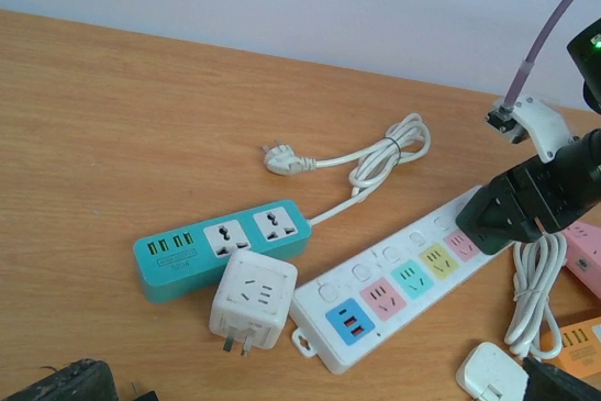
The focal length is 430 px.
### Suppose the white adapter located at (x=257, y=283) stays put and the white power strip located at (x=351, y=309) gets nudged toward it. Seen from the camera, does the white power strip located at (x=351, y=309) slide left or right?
left

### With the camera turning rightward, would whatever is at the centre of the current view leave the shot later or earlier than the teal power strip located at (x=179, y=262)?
later

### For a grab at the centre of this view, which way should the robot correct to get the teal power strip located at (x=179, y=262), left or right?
left

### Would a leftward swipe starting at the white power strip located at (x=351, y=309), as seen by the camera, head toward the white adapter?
yes

